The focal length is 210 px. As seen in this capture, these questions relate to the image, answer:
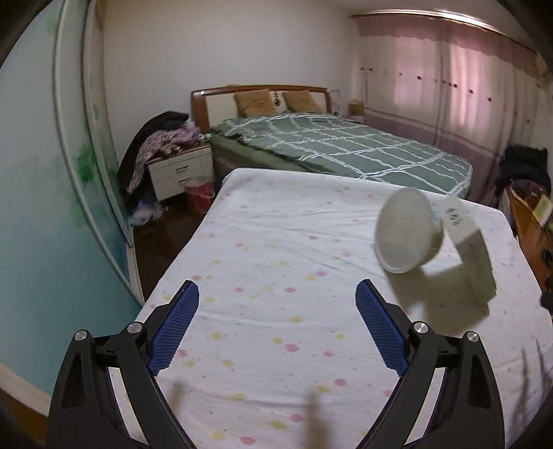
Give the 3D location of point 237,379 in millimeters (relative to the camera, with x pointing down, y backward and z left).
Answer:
(114, -128, 27)

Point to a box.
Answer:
(473,238)

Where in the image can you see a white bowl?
[408,231]

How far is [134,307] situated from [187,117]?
1596mm

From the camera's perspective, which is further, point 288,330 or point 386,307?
point 288,330

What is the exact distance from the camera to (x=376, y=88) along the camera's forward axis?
247.1 centimetres

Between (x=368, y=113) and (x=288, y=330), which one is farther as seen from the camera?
(x=368, y=113)

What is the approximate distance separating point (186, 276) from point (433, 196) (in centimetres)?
42.0

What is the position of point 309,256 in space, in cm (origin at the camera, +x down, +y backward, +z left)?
(3.3, -23.6, -4.0)

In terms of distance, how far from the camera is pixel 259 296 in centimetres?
19.5

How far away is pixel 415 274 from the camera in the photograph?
203 mm

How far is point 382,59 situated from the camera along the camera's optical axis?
2.12 m

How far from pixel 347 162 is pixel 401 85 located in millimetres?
2450

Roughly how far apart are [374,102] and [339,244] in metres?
3.41

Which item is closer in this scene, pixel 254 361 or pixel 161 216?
pixel 254 361

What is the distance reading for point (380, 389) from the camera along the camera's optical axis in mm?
112

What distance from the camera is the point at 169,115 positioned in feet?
4.96

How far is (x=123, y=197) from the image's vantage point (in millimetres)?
1547

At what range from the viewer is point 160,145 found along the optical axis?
1490mm
